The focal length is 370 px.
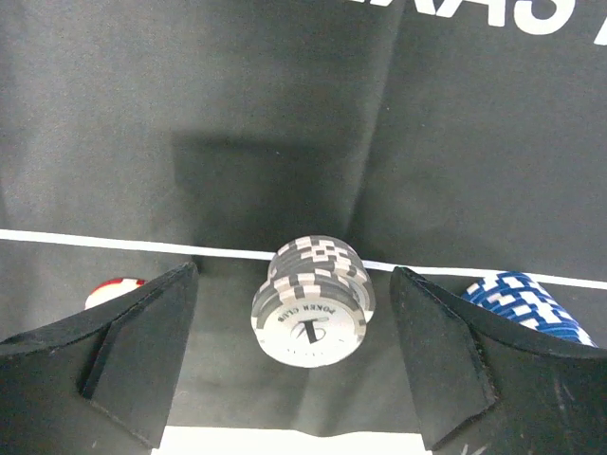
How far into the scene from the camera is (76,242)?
145 millimetres

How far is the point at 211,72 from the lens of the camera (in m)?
0.11

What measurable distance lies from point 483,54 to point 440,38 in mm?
15

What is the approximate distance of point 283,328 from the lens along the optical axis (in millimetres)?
128

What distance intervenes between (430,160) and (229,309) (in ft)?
0.34

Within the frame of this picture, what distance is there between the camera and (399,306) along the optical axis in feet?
0.44

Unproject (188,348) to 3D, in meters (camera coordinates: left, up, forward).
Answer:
(0.055, -0.059, 0.181)

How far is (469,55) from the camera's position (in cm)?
11.5

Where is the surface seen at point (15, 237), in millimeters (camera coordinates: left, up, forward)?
(110, -4, 142)

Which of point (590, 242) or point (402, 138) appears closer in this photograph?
point (402, 138)

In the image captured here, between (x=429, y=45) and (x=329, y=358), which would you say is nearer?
(x=429, y=45)

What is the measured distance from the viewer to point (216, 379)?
0.639 feet

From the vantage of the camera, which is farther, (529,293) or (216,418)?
(216,418)

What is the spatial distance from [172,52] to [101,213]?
2.59 inches

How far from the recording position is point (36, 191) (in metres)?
0.13

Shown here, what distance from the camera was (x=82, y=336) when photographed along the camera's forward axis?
0.247ft

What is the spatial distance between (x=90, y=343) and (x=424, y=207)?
11.8cm

